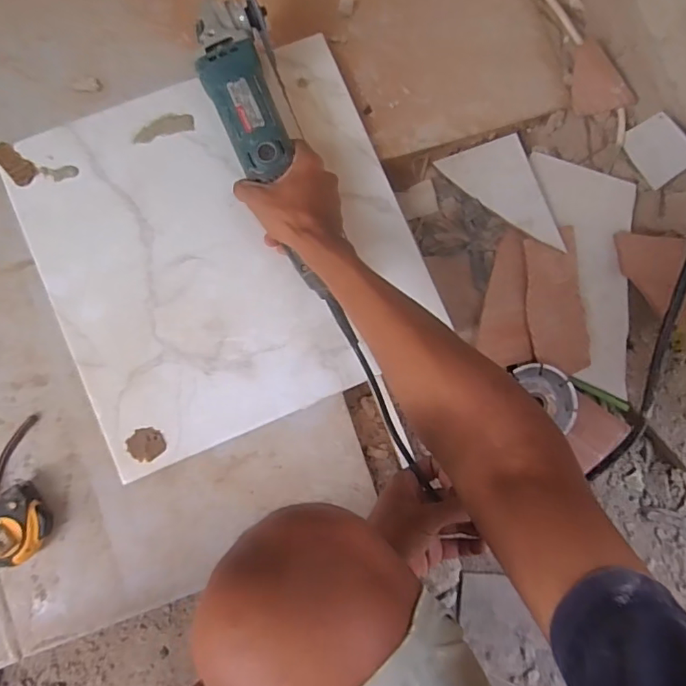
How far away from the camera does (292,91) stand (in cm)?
60.7

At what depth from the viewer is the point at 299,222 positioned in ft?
1.589

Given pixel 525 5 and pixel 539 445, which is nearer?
pixel 539 445

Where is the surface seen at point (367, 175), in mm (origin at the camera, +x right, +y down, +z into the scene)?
(29, -195, 602)

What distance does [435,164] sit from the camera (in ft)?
2.244

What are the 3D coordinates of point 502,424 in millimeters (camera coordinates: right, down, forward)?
(107, 55, 343)

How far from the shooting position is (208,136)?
59.5 cm

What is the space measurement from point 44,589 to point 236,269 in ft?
1.309

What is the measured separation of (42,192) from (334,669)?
58.2cm

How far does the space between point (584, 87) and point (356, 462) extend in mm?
553

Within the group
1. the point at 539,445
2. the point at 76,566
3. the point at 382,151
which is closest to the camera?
the point at 539,445

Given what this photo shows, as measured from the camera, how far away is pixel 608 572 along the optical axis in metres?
0.250

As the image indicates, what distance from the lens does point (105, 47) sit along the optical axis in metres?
0.623

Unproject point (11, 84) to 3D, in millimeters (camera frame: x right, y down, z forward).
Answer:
(-379, -295, 598)

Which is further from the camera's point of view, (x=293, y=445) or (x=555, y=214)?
(x=555, y=214)

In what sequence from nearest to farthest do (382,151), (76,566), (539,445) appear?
(539,445), (76,566), (382,151)

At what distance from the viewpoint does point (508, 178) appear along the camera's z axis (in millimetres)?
663

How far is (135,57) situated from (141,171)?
0.528 ft

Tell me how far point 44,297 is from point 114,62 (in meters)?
0.296

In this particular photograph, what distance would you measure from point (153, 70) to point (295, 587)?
24.91 inches

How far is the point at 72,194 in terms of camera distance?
0.583 m

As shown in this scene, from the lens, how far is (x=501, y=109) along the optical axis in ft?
2.162

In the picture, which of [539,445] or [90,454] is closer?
[539,445]
